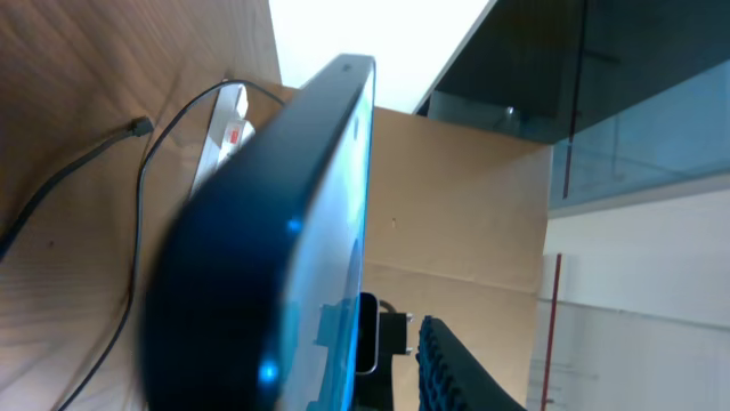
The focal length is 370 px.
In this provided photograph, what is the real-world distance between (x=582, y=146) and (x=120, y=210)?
2575 mm

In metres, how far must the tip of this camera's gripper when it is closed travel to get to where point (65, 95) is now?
0.260

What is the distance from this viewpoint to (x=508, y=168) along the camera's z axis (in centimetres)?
100.3

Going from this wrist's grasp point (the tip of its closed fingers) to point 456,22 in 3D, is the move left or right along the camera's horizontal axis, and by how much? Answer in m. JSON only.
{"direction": "right", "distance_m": 0.156}

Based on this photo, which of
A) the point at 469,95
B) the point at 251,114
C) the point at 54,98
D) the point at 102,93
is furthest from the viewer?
the point at 469,95

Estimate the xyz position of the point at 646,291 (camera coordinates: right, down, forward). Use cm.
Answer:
(186.4, 57.5, 245.3)

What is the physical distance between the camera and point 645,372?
2.656m

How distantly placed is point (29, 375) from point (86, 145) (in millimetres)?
169

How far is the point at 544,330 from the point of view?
307.8cm

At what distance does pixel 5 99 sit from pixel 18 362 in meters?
0.177

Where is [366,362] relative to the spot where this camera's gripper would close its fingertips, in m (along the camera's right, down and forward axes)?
(0.000, 0.048, 0.096)

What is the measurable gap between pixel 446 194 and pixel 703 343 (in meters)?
2.444

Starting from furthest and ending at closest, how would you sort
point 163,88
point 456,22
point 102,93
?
point 456,22 > point 163,88 > point 102,93

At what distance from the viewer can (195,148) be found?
48.1 centimetres

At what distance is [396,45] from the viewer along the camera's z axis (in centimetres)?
74.1

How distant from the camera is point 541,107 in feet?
4.093

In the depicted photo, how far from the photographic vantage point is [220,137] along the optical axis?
19.82 inches

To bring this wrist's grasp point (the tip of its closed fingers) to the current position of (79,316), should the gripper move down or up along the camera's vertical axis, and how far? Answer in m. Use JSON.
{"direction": "down", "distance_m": 0.059}

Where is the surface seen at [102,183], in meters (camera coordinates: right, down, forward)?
(-0.214, -0.018, 0.295)

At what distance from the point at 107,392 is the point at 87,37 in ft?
1.143

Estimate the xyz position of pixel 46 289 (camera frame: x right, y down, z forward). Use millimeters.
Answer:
(-227, 59, 258)

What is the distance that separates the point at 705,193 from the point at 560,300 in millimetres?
1806

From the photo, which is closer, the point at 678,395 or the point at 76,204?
the point at 76,204

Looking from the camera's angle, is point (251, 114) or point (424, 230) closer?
point (251, 114)

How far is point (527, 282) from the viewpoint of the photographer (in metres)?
0.975

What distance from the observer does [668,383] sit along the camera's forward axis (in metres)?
2.495

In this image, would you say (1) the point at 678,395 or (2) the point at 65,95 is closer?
(2) the point at 65,95
